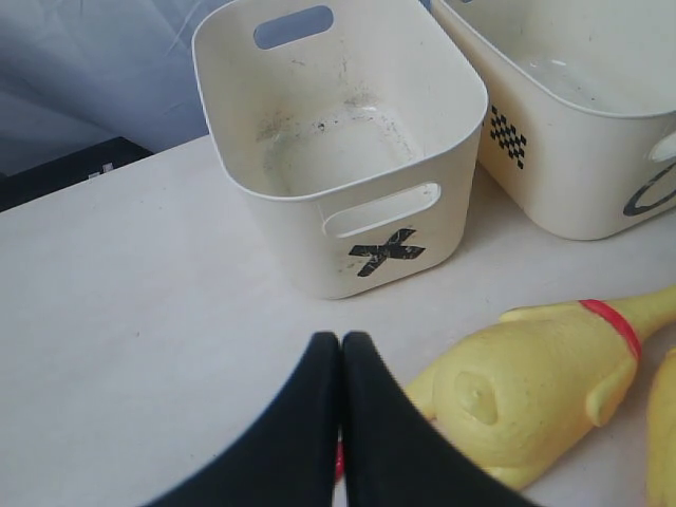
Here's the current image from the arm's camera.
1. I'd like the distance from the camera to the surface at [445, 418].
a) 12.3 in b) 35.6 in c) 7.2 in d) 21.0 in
a) 12.3 in
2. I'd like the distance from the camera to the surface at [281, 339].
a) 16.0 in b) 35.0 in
a) 16.0 in
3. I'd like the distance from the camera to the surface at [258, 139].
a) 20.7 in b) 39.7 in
a) 20.7 in
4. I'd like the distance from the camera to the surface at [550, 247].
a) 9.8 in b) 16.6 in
b) 16.6 in
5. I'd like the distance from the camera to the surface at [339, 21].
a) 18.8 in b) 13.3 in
a) 18.8 in
